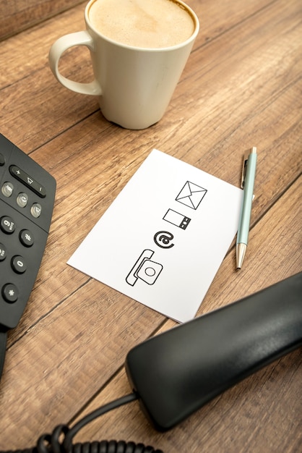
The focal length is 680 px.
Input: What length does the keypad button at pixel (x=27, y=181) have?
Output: 37 mm
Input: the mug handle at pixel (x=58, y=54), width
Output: 40 mm
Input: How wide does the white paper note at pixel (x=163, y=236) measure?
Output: 105 mm
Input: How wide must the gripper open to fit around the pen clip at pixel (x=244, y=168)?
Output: 3 mm
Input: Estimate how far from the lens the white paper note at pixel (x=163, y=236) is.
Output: 569 mm
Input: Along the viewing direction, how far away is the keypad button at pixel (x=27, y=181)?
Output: 550 mm
